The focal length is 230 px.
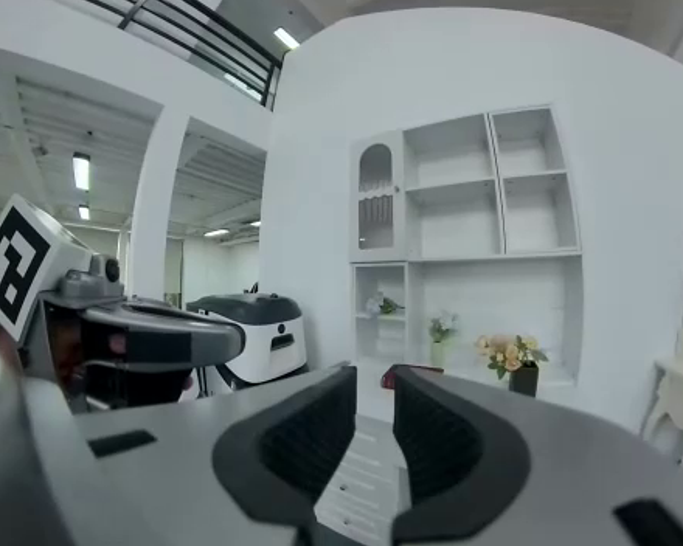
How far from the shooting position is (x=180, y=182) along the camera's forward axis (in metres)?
3.05

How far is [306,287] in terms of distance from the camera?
168.3 cm

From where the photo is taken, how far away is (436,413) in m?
0.07

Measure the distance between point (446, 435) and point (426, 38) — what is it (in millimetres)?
2074

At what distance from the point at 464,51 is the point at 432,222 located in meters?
1.17

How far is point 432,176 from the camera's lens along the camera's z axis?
1144 mm

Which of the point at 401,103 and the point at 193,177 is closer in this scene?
the point at 401,103

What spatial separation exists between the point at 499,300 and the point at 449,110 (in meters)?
1.09

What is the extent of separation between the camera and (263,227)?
6.676ft

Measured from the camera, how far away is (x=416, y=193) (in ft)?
3.29

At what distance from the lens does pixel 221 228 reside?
556.6cm

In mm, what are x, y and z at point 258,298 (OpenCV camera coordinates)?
(-456, 143, 1279)

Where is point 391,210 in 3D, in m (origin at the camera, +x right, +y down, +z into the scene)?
(0.227, -0.287, 1.023)

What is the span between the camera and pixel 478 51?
0.93m

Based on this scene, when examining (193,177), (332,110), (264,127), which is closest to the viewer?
(332,110)

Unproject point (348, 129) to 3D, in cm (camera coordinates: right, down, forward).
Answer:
(2.8, -100.9, 148.1)

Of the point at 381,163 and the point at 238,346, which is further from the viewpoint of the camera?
the point at 381,163

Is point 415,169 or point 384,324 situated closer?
point 415,169

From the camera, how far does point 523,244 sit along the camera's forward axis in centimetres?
89.0

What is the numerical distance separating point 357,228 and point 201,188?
3360 millimetres

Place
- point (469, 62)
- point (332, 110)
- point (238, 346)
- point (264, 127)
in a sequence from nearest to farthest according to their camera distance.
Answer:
point (238, 346) < point (469, 62) < point (332, 110) < point (264, 127)

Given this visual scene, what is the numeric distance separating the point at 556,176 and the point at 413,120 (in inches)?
35.03

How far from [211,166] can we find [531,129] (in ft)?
10.26
